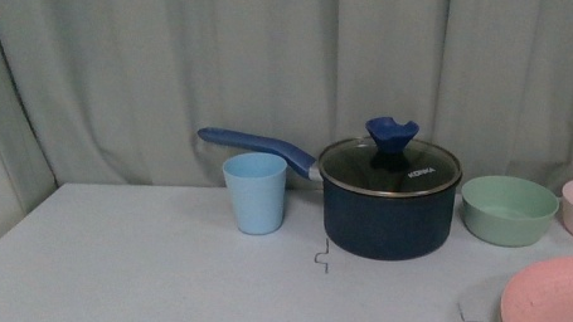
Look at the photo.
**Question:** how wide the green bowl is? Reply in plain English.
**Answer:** Edge to edge, the green bowl spans 11.6 cm.

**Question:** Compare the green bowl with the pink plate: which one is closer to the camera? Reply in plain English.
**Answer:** Comparing the green bowl and the pink plate, the smaller distance from the camera belongs to the pink plate.

